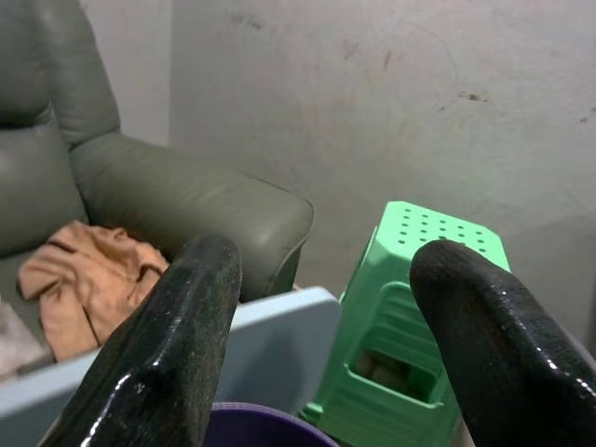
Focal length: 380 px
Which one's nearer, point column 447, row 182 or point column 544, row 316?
Point column 544, row 316 is in front.
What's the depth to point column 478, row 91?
Looks like 85.9 cm.
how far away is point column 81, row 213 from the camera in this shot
It's roughly 85.2 cm from the lens.
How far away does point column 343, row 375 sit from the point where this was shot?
Approximately 81.8 cm.
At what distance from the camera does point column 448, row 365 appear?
Approximately 8.5 cm.
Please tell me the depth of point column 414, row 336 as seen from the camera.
75.0 cm or so.
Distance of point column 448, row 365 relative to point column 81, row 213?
I'd say 93.5 cm.
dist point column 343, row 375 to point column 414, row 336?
About 18.4 cm, straight-line.
